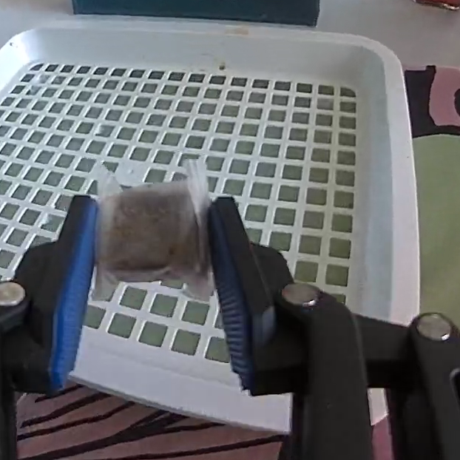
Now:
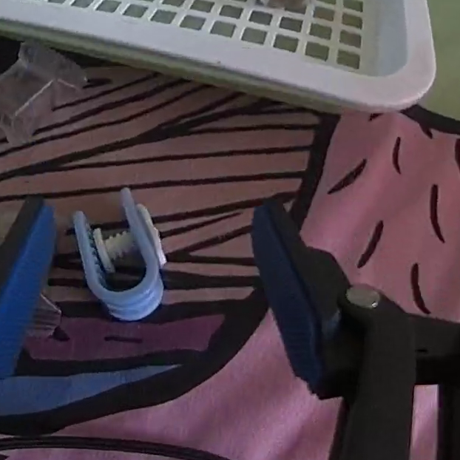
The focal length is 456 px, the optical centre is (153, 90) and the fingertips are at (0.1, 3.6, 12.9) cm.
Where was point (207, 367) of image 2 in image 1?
out of view
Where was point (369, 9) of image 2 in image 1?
[358, 230]
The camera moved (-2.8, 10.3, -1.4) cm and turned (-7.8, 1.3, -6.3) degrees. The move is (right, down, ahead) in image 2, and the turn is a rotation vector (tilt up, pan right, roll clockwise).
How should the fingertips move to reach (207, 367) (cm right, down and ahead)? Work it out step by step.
Same point in image 1: out of view, so can't triangulate
Depth by eye ≈ 11.9 cm
Right of the camera ≈ 1.6 cm
Down from the camera ≈ 8.4 cm
From the fingertips = (right, down, depth) - fingertips = (1.6, 8.4, 11.9) - (0.1, 3.6, 12.9) = (1.5, 4.8, -1.0) cm
Between the fingers? no
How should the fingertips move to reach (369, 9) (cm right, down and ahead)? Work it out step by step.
Same point in image 1: (358, 230)
Lens distortion: too large to triangulate
Depth by eye ≈ 22.0 cm
Right of the camera ≈ 11.4 cm
Down from the camera ≈ -4.3 cm
From the fingertips = (right, down, depth) - fingertips = (11.4, -4.3, 22.0) - (0.1, 3.6, 12.9) = (11.3, -7.9, 9.1) cm
Between the fingers? no
